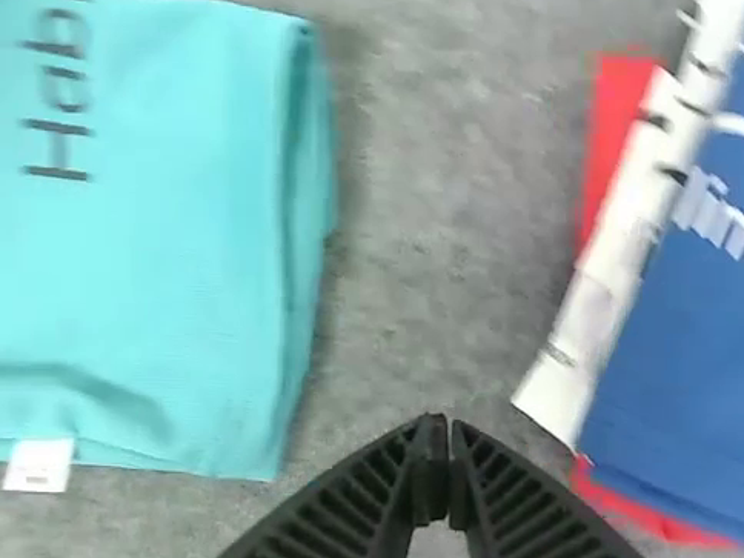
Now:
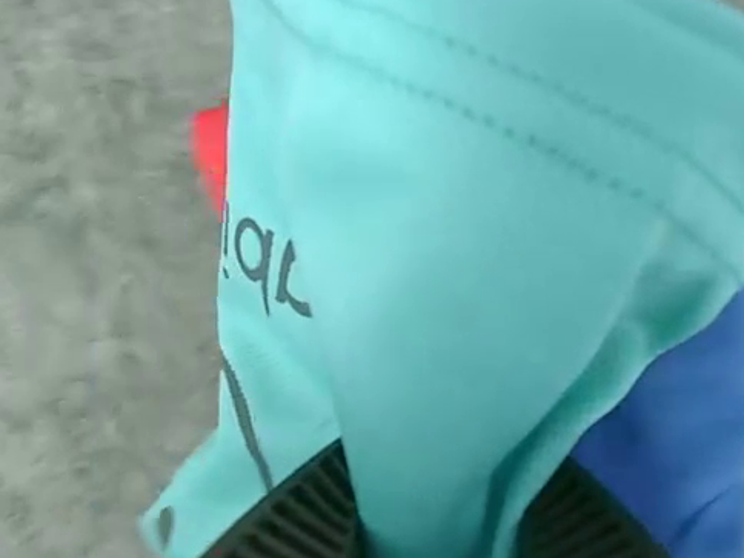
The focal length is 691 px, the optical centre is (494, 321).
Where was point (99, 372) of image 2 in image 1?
[435, 248]
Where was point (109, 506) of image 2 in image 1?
[402, 371]
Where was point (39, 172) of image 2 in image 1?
[446, 59]
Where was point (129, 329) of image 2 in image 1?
[472, 220]
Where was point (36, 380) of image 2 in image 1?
[382, 235]
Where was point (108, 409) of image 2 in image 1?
[431, 283]
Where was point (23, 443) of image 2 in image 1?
[351, 287]
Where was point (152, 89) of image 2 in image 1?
[558, 25]
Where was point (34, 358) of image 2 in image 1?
[387, 216]
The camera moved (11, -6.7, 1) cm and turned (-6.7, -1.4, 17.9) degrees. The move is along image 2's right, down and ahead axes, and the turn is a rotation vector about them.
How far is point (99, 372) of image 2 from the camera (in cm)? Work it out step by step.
Match in image 1: (435, 248)
Lens distortion: small
Corrected for the turn = (435, 248) rotated by (6.7, 1.4, -17.9) degrees = (418, 186)
Disparity in x = 418 − 99 = 319 px
Pixels from centre = 418 − 494 = -76 px
Depth = (focal length × move right − pixels from centre × move ahead) ÷ disparity = (691 × 11 − (-76) × 1) ÷ 319 = (7601 − (-76)) ÷ 319 = 7677 ÷ 319 = 24.1 cm
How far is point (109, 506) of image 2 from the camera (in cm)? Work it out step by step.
Match in image 1: (402, 371)
Lens distortion: small
Corrected for the turn = (402, 371) rotated by (6.7, 1.4, -17.9) degrees = (426, 314)
Disparity in x = 426 − 109 = 317 px
Pixels from centre = 426 − 494 = -68 px
Depth = (focal length × move right − pixels from centre × move ahead) ÷ disparity = (691 × 11 − (-68) × 1) ÷ 317 = (7601 − (-68)) ÷ 317 = 7669 ÷ 317 = 24.2 cm
